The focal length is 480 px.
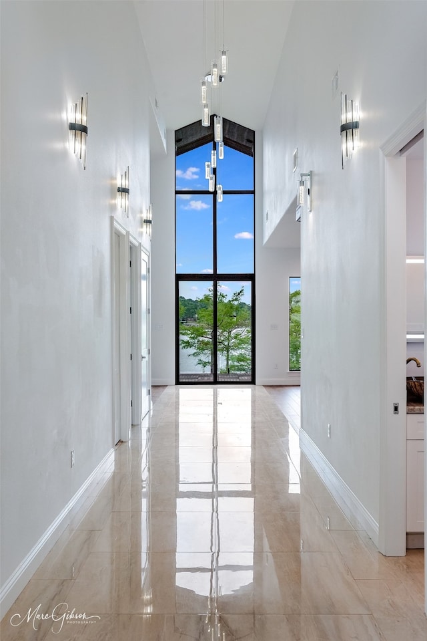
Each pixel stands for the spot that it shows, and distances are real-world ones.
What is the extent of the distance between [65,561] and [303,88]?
17.1 ft

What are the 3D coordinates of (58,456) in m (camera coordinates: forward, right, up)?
(3.06, -0.98, -0.86)

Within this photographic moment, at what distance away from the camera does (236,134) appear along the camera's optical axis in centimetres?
1047

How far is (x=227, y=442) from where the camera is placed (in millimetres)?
5367

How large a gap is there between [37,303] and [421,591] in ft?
8.24

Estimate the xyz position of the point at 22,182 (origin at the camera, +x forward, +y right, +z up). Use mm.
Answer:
(2521, -998, 717)

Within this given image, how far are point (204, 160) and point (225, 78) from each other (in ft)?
8.30

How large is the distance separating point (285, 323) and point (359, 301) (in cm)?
713

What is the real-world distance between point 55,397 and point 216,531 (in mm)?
1337

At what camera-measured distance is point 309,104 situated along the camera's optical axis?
16.8 ft

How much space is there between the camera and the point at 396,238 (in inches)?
111

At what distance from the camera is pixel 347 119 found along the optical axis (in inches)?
136

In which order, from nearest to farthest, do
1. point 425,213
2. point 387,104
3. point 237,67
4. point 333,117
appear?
1. point 425,213
2. point 387,104
3. point 333,117
4. point 237,67

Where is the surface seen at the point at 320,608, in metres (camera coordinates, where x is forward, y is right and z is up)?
(2.27, 0.50, -1.35)

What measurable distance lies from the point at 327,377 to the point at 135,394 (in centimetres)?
279

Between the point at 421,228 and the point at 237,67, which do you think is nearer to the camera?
the point at 421,228

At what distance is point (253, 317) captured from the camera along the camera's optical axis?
1050cm

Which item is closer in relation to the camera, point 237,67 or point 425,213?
point 425,213

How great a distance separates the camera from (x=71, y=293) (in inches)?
134

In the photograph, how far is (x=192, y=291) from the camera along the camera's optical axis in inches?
415

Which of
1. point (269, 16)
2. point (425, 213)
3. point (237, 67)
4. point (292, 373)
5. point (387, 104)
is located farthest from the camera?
point (292, 373)

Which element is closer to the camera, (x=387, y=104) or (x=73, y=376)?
(x=387, y=104)

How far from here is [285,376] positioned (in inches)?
409
